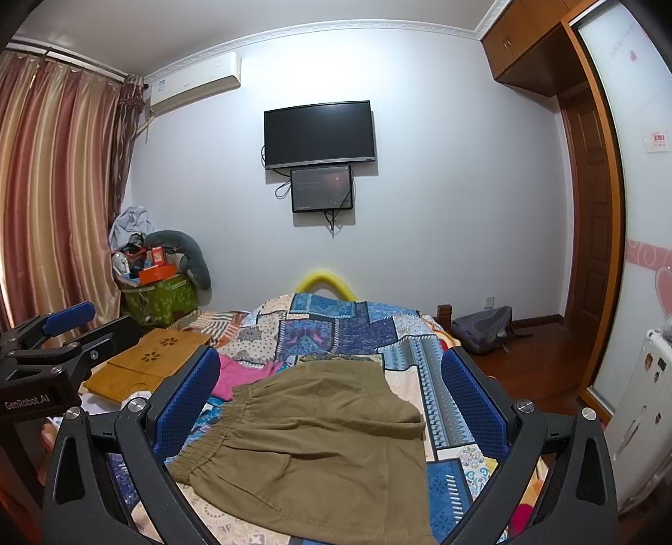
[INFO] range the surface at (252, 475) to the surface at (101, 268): 1901 mm
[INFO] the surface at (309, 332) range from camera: 882 mm
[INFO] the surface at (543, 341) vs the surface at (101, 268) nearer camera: the surface at (101, 268)
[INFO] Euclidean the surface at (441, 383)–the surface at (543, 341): 1705 mm
